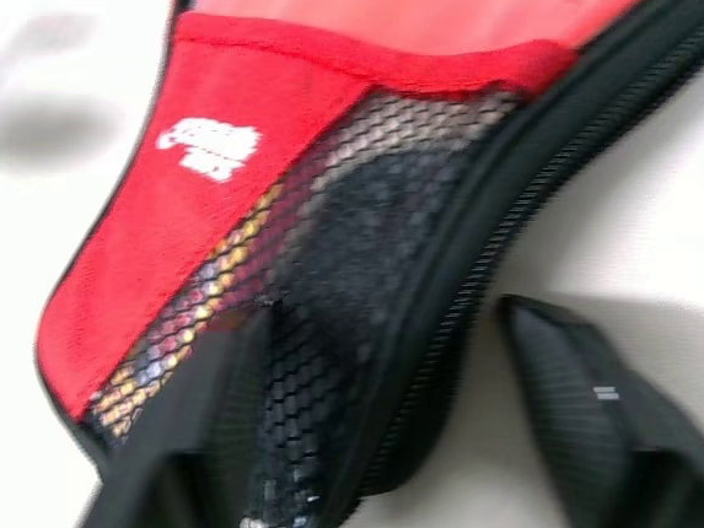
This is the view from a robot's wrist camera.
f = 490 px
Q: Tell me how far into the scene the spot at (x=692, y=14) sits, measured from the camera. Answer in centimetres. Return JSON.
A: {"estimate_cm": 8.7}
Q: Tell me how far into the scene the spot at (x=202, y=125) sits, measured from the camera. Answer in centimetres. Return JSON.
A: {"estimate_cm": 12.1}
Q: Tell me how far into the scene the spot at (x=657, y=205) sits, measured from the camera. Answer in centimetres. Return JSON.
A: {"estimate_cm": 9.5}
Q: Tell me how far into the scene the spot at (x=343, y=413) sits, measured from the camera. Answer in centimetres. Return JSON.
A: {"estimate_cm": 8.2}
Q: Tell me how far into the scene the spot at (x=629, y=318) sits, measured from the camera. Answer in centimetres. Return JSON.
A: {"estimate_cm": 9.3}
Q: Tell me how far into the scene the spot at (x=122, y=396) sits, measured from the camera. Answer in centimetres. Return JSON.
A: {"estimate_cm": 11.0}
